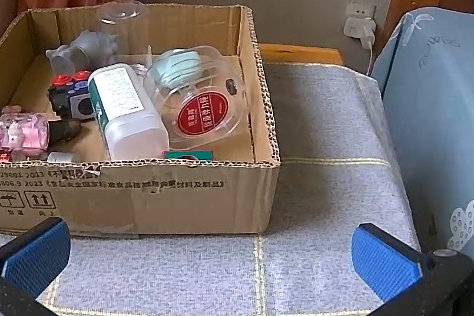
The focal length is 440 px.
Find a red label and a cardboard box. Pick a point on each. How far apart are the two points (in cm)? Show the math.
Red label: pixel (202, 113), depth ≈ 34.7 cm
Cardboard box: pixel (225, 196), depth ≈ 28.8 cm
Difference across the image ≈ 5.8 cm
Depth difference = 34.7 - 28.8 = 5.9 cm
Total distance = √(difference across the image² + depth difference²) = √(5.8² + 5.9²) = 8.3 cm
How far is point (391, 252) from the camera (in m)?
0.109
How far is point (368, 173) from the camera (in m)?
0.383
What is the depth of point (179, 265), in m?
0.305
